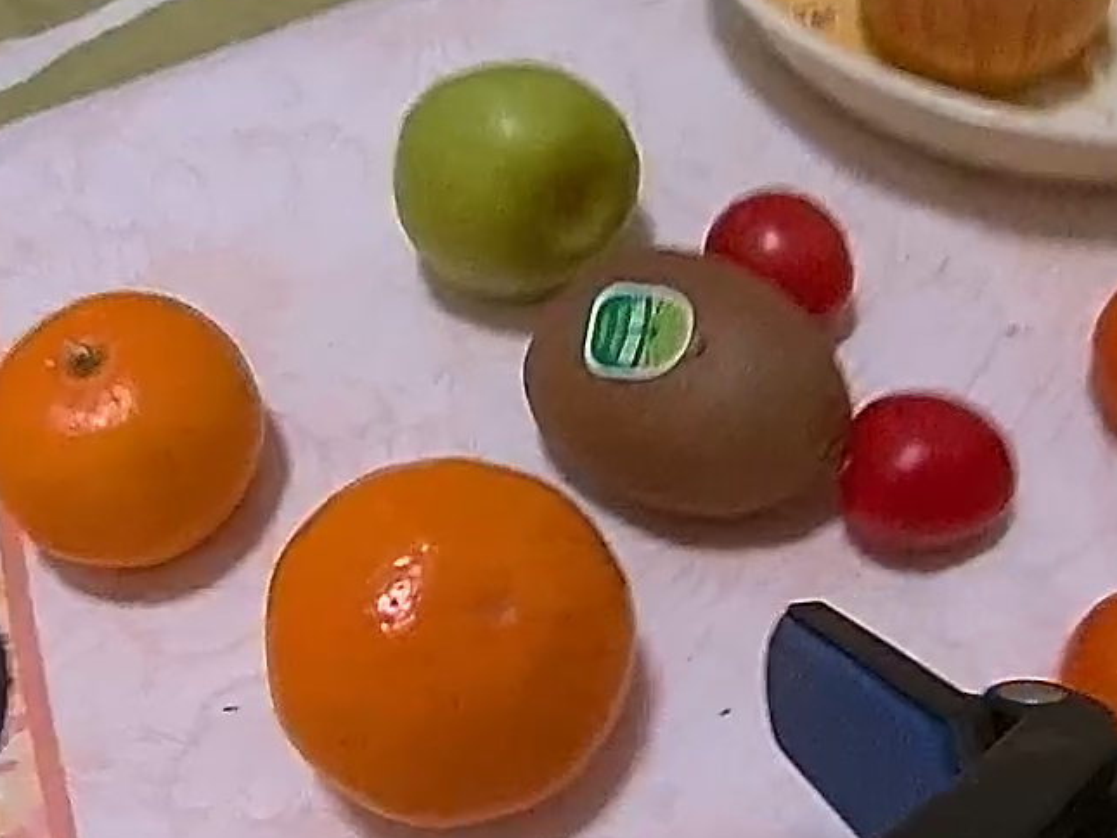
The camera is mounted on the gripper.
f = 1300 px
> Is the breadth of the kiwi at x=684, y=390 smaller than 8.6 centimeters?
yes
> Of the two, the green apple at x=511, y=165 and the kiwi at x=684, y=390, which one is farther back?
the green apple
